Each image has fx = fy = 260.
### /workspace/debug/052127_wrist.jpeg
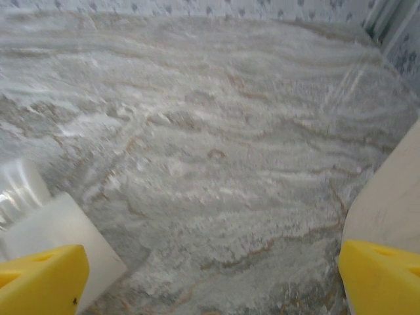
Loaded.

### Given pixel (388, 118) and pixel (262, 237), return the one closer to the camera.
Between pixel (388, 118) and pixel (262, 237), the one more in the foreground is pixel (262, 237).

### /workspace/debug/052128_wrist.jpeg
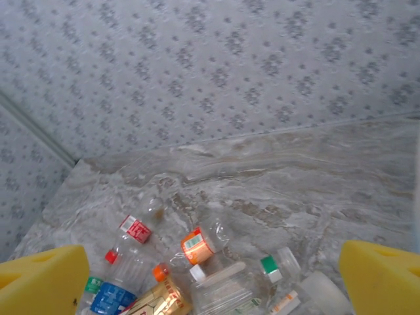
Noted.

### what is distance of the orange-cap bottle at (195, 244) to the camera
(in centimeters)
The distance from the camera to the orange-cap bottle at (195, 244) is 43.2 cm.

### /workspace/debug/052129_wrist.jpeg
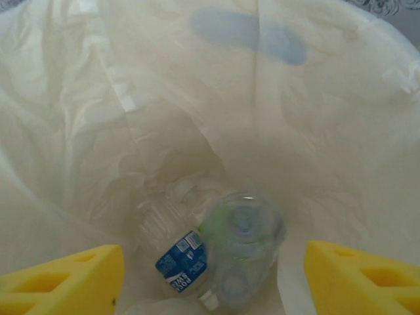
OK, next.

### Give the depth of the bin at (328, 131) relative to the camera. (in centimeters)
The depth of the bin at (328, 131) is 18.2 cm.

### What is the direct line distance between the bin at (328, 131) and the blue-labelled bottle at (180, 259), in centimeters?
Straight-line distance, the bin at (328, 131) to the blue-labelled bottle at (180, 259): 22.1 cm.

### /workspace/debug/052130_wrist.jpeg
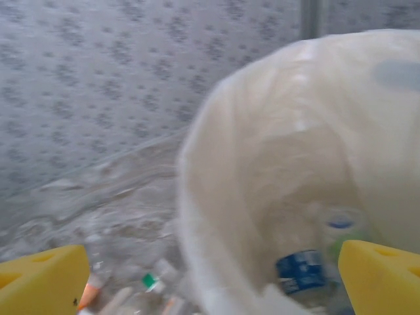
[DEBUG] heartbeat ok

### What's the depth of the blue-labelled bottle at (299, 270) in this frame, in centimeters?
The blue-labelled bottle at (299, 270) appears at a camera distance of 34.3 cm.

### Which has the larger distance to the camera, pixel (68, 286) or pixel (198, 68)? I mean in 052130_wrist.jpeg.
Checking pixel (68, 286) against pixel (198, 68), the farther from the camera turns out to be pixel (198, 68).

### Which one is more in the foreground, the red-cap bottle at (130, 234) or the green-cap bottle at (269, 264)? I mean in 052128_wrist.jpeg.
Of the red-cap bottle at (130, 234) and the green-cap bottle at (269, 264), the lower depth value goes to the green-cap bottle.

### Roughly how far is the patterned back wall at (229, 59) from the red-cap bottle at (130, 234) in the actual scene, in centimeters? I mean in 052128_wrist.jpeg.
The real-world distance between the patterned back wall at (229, 59) and the red-cap bottle at (130, 234) is approximately 41.3 cm.

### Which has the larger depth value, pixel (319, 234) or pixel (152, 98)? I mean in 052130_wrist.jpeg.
Of pixel (319, 234) and pixel (152, 98), the one farther from the camera is pixel (152, 98).

